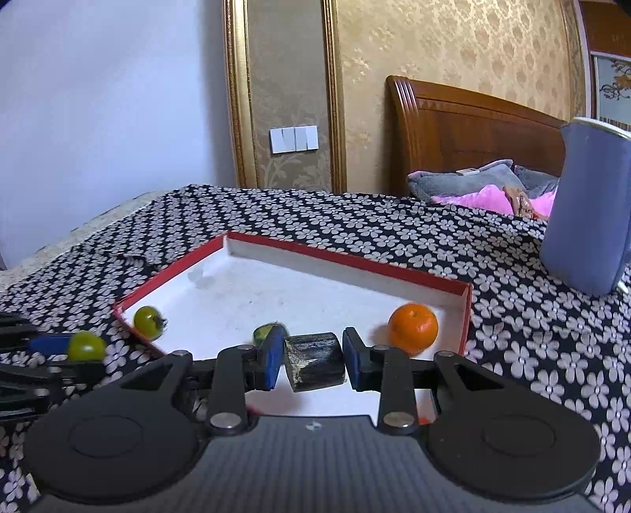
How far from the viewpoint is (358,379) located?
9.4 centimetres

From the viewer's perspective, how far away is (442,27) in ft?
3.177

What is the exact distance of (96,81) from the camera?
2.208 feet

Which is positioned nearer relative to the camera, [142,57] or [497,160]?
[142,57]

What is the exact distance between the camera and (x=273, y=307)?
0.305m

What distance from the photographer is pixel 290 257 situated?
354 millimetres

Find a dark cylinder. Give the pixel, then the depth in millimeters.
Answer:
(314, 362), 123 millimeters

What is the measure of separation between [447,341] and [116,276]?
453 mm

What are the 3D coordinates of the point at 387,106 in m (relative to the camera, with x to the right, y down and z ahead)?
(0.312, -0.654, 1.083)

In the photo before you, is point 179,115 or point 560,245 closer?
point 560,245

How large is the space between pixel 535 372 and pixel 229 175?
43.03 inches

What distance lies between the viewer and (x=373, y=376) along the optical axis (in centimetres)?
9.2

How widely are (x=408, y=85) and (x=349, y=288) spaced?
1094mm

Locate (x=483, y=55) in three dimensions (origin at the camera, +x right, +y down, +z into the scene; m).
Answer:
(0.917, -1.118, 1.087)

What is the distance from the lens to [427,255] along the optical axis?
0.384 metres

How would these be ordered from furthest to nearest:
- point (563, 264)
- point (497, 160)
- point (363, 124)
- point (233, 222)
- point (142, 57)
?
point (497, 160), point (363, 124), point (142, 57), point (233, 222), point (563, 264)

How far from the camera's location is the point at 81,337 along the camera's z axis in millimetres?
172

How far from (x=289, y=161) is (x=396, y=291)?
2.774 feet
